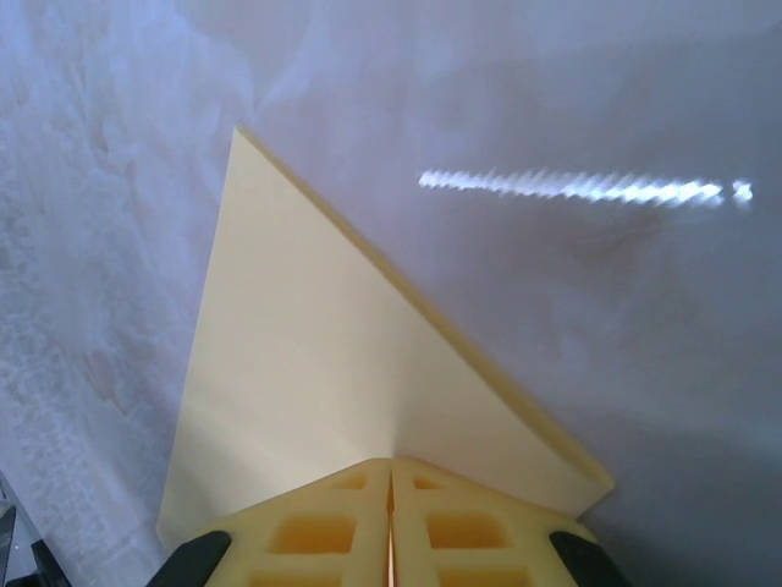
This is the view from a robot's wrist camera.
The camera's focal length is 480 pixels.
Question: Which direction along the image's vertical axis must the gripper shift to point at the yellow paper at (318,379)?
Answer: up

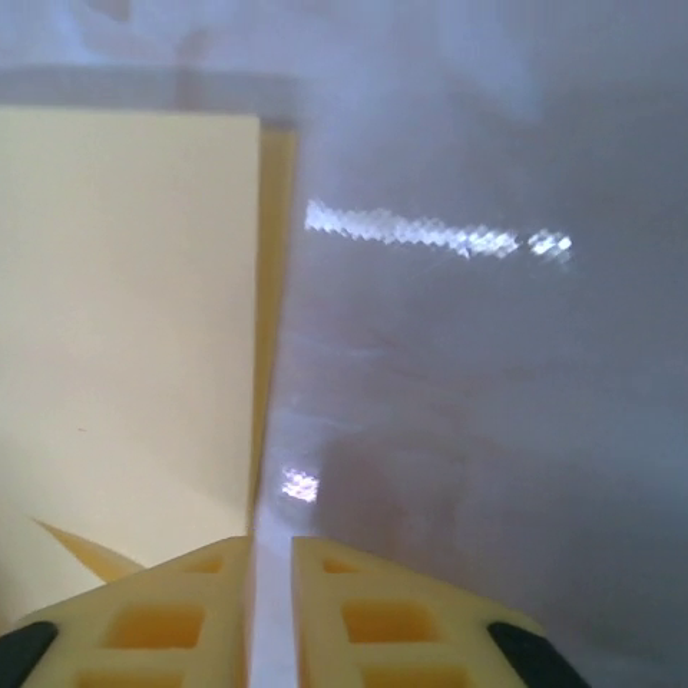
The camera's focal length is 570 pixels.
Question: Which direction along the image's vertical axis must the gripper shift to point at the paper at (99,316)?
Answer: up

